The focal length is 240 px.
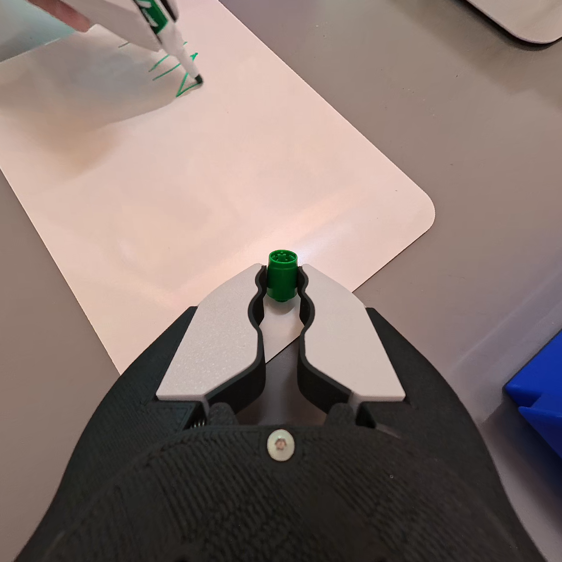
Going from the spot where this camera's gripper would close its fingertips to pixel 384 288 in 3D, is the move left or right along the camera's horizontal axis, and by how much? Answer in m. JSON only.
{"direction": "right", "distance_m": 0.067}

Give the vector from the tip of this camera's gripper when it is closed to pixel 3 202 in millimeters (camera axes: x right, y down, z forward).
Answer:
(-189, -46, 16)

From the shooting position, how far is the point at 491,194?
17.6 centimetres

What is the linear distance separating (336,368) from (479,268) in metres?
0.15

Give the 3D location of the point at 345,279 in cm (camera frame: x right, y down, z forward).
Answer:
(4.2, -0.1, 15.3)

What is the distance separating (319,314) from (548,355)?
5.85 inches

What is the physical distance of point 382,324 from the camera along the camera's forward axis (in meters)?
0.09

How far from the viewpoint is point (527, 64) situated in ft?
0.71

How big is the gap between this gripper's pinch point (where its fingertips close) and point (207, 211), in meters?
0.07

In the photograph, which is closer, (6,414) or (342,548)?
(342,548)

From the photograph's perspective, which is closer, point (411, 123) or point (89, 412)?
point (89, 412)

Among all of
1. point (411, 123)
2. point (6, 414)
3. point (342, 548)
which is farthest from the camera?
point (411, 123)

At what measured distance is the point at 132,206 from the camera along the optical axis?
0.16m

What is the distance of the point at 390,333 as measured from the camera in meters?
0.08

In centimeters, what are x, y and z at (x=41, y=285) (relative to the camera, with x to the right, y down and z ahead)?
(-14.8, 0.3, 14.6)

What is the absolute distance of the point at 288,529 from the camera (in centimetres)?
3.9

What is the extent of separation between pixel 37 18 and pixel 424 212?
37.4 cm

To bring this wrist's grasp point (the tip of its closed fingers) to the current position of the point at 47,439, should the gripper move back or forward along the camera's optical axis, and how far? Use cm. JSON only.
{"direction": "back", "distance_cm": 2.1}

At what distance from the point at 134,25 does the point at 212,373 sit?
21.6cm

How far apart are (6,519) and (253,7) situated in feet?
1.34

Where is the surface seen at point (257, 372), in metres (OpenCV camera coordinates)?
(-0.007, 0.028, 0.072)

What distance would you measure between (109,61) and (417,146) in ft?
0.87

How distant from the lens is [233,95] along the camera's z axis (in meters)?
0.19

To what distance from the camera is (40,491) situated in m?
0.12

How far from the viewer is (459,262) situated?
0.16 m

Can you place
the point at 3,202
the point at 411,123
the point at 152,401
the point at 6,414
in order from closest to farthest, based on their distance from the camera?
the point at 152,401 → the point at 6,414 → the point at 3,202 → the point at 411,123

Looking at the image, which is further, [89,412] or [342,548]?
[89,412]
